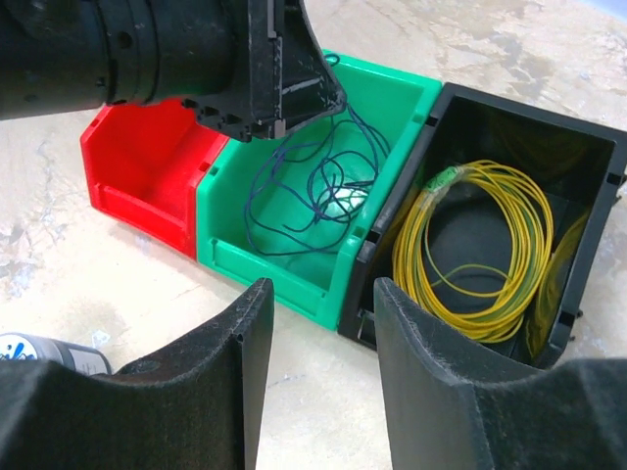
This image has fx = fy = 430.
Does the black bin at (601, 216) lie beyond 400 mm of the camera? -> no
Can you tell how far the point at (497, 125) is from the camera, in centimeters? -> Approximately 28.4 cm.
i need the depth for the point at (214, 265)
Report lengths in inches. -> The camera is 12.6 in from the point at (214, 265).
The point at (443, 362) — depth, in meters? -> The depth is 0.074 m.
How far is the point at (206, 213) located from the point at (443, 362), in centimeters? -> ~24.8 cm
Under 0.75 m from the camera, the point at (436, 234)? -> yes
